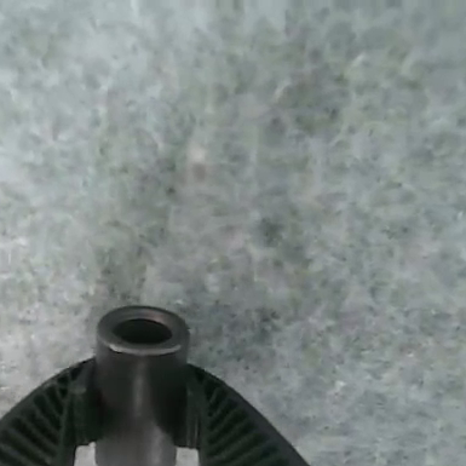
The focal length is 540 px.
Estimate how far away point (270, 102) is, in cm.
11.3
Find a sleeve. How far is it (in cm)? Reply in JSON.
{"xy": [138, 406], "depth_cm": 10.9}
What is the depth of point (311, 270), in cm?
12.3
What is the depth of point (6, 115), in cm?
11.4
